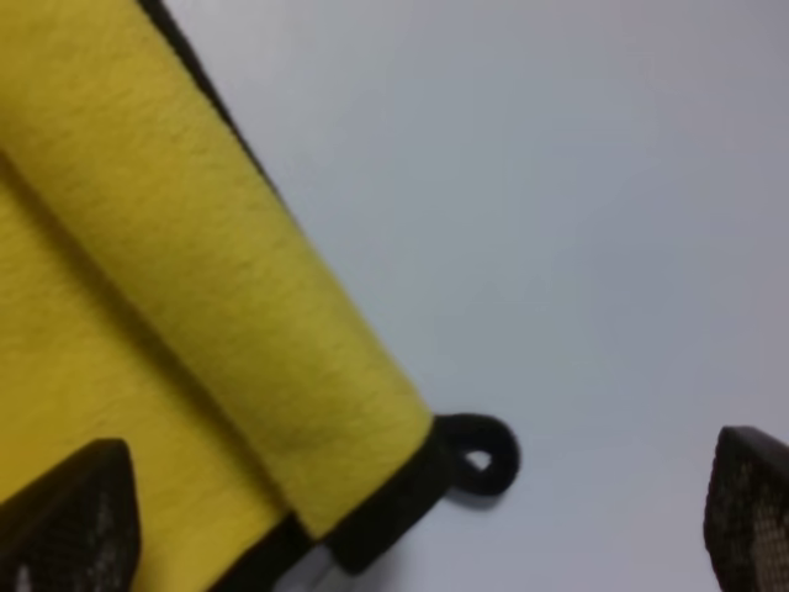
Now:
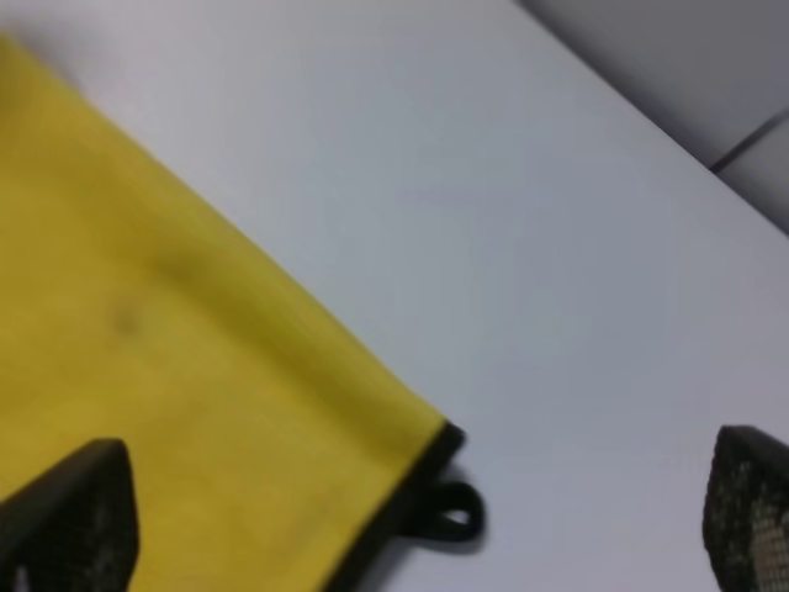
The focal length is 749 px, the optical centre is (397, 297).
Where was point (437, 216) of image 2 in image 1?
[560, 49]
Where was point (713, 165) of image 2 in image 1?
out of view
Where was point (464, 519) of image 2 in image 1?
[486, 465]
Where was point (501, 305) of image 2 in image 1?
[603, 200]
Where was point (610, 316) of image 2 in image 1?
[723, 262]
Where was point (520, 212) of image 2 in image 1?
[660, 88]
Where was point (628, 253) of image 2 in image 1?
[763, 191]
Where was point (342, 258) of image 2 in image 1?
[423, 55]
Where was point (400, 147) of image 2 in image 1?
out of view
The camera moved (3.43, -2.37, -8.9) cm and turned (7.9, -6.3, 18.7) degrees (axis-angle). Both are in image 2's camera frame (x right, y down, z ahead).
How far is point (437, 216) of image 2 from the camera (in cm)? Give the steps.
In image 1: (560, 49)
Lens distortion: small
Corrected for the turn = (560, 49) rotated by (-7.9, 6.3, -18.7) degrees = (568, 102)
Disparity in x = 568 − 437 = 131 px
Pixels from centre = 568 − 397 = 171 px
Depth = (focal length × move right − pixels from centre × move ahead) / disparity = (749 × 3.43 − 171 × (-8.9)) / 131 = (2569.07 − (-1521.9)) / 131 = 4090.97 / 131 = 31.2 cm
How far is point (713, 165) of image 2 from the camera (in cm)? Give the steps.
In image 1: out of view, so can't triangulate
Depth by eye ≈ 37.4 cm
